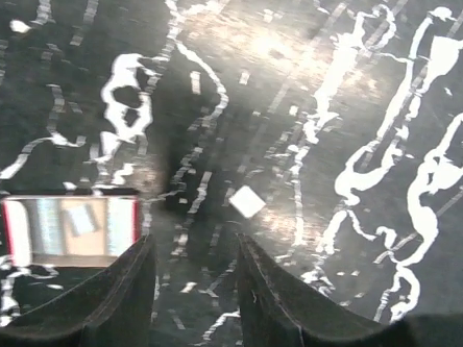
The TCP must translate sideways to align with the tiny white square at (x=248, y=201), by 3 centimetres right.
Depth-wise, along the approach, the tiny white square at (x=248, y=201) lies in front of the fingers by 6 centimetres.
